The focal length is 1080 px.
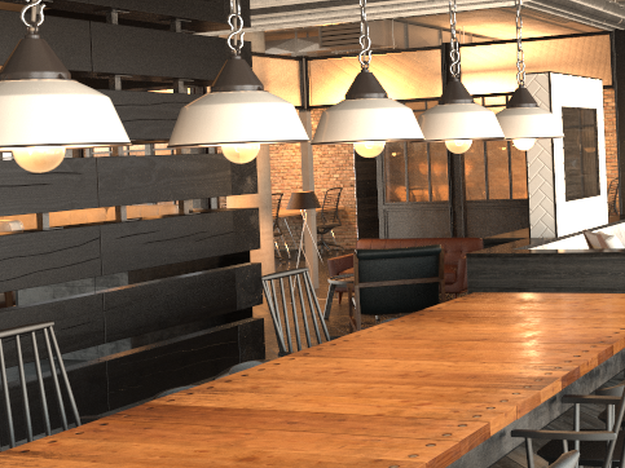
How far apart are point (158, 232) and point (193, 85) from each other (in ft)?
4.47

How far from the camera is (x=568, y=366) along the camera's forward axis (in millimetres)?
3480

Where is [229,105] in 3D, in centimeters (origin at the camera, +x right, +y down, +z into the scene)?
(-19, -32, 275)

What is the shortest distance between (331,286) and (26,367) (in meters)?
4.63

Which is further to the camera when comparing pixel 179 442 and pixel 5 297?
pixel 5 297

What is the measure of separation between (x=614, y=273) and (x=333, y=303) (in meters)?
5.15

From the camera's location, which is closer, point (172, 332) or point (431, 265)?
point (172, 332)

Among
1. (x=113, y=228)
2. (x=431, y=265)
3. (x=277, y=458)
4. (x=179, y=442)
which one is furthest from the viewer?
(x=431, y=265)

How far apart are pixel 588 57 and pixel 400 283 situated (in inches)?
151

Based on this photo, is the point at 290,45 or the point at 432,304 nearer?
the point at 432,304

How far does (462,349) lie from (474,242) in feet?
23.7

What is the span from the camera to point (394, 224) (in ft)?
44.5

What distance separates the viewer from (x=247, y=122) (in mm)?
2736

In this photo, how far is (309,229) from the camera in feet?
42.4

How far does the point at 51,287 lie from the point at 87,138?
4179mm

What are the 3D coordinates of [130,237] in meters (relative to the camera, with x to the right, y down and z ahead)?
(-1.03, 0.01, 6.68)

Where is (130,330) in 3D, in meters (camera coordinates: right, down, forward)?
(-1.02, 0.55, 6.68)

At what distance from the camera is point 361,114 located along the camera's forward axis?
330 centimetres

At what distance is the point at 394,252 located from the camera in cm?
859

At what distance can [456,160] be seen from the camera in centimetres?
1187

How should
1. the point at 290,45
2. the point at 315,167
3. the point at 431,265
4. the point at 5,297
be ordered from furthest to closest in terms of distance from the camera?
the point at 315,167 > the point at 290,45 > the point at 431,265 > the point at 5,297

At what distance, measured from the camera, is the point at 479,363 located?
3.65 meters

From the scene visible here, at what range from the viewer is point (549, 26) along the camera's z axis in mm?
13417
